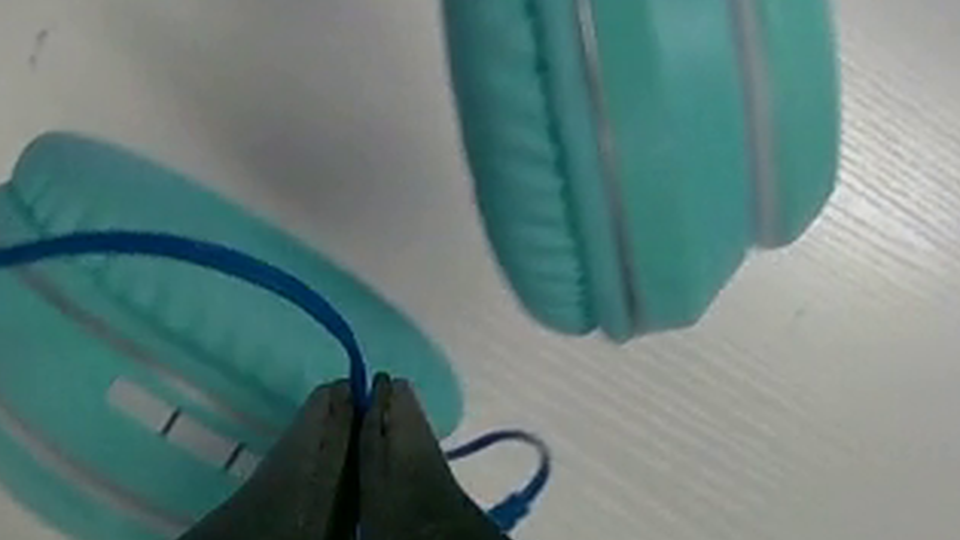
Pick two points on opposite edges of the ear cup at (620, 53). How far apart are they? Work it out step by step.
Actual size ≈ 4.0 cm
Opposite edges: (454, 83), (733, 33)
Size in pixels = sqrt((733 - 454)^2 + (83 - 33)^2) = 283 px
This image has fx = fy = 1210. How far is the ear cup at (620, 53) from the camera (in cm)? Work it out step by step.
Distance = focal length * actual size / size in pixels = 1210 * 4.0 / 283 = 17.1 cm
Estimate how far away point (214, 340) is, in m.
0.188
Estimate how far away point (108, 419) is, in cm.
19.1
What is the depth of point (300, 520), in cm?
9.8
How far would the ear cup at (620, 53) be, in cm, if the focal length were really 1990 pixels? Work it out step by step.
Distance = focal length * actual size / size in pixels = 1990 * 4.0 / 283 = 28.1 cm
